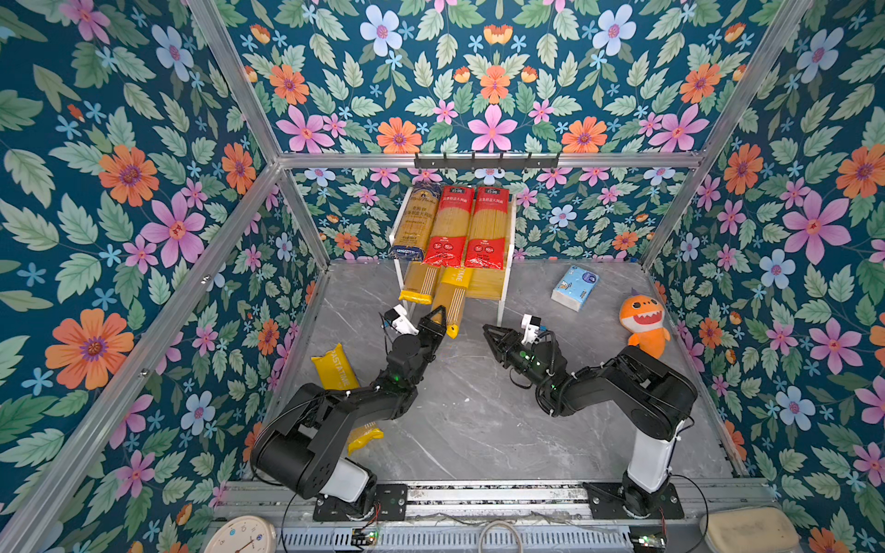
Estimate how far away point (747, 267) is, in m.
0.829
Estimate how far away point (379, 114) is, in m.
0.864
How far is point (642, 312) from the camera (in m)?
0.977
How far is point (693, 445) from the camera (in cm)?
84.0
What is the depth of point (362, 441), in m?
0.837
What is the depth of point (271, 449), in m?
0.452
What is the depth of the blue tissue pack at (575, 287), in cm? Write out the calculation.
Real size ~ 10.3 cm
Endpoints: (561, 278), (589, 296)
Size in pixels = sqrt((589 - 561)**2 + (296 - 278)**2) = 33 px
Focal length ~ 340 px
Distance from the camera = focal length * real size / size in pixels = 340 * 10.3 / 33 = 106.1 cm
